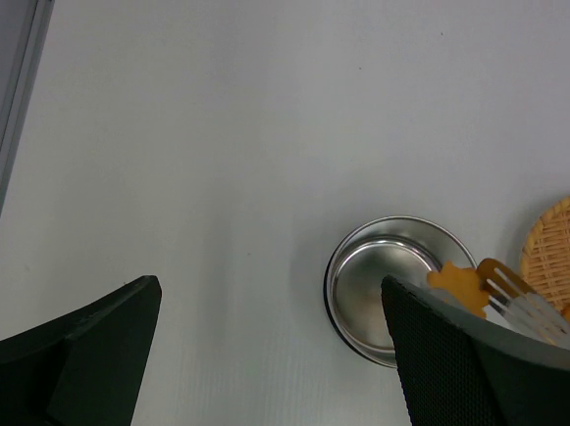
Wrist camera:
The separation between the fingertips and the woven disc measures 31 centimetres.
I need to move sideways to line up with the round shiny steel bowl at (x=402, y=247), and the move is 12 centimetres to the right.
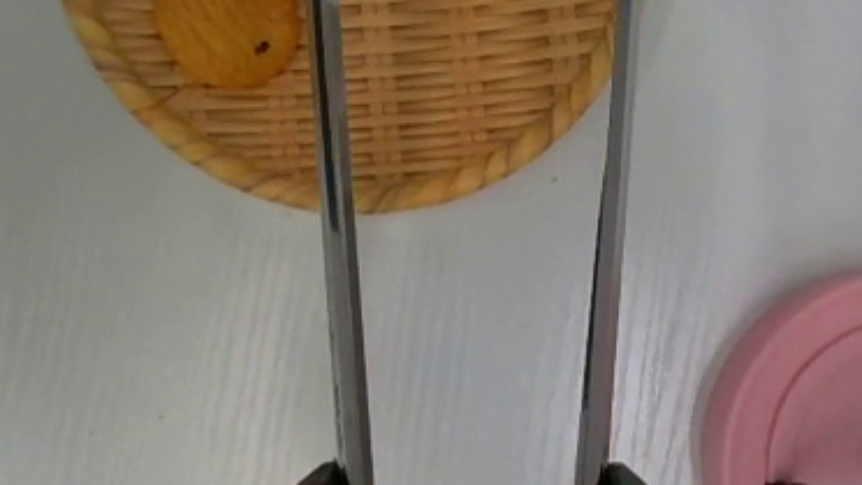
The separation between the fingertips and the woven disc at (x=478, y=45) measures 17 centimetres.
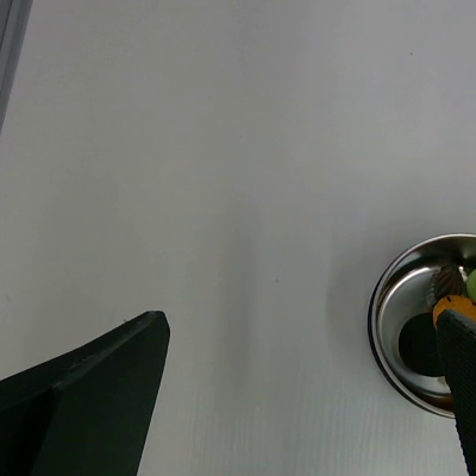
The separation between the fingertips and the round shiny steel bowl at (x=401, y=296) measures 22 centimetres.
